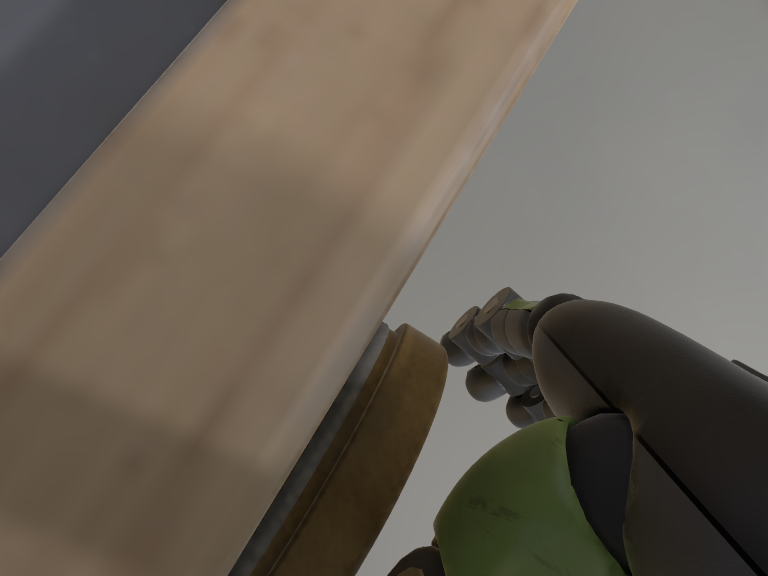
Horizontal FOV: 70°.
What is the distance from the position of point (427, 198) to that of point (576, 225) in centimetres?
80.0

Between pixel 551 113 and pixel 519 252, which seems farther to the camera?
pixel 551 113

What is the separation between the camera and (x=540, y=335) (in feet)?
0.40

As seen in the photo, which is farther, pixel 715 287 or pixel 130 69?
pixel 715 287

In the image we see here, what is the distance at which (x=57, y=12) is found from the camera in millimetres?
122

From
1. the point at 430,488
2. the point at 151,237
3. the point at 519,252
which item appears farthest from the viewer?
the point at 519,252

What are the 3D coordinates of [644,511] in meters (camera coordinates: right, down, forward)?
(0.033, 0.029, 0.070)

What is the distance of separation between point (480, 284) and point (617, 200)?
0.861ft

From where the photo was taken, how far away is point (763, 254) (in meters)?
0.85

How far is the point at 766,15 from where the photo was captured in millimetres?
969

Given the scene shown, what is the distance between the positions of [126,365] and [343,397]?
0.244 ft

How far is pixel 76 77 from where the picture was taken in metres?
0.12

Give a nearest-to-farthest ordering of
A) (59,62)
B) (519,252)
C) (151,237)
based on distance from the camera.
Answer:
1. (151,237)
2. (59,62)
3. (519,252)

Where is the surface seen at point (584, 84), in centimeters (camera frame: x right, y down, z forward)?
(31.8, -32.3, 87.2)

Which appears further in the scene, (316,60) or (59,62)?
(59,62)

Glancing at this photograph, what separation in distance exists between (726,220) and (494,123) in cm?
94.5

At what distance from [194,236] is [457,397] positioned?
2.262ft

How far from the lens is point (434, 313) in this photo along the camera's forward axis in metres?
0.74

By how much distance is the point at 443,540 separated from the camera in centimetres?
9.0

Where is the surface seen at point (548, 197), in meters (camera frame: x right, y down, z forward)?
(0.244, -0.134, 0.814)

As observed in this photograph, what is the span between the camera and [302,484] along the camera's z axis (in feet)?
0.38

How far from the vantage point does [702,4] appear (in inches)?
37.45

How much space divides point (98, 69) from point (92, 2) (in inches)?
0.68
